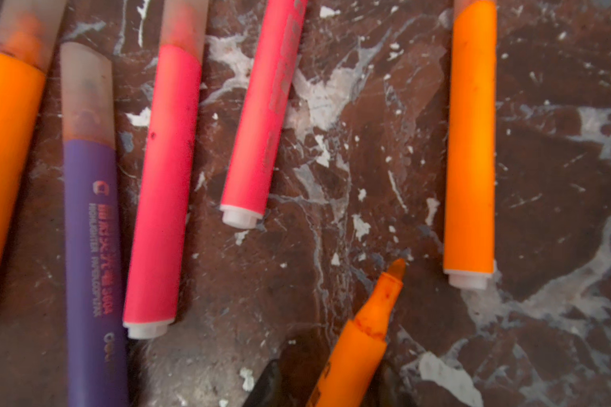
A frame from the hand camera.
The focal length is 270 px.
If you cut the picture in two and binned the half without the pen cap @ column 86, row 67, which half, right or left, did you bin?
right
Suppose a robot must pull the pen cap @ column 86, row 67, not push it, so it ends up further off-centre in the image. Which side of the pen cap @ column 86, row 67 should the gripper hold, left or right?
left
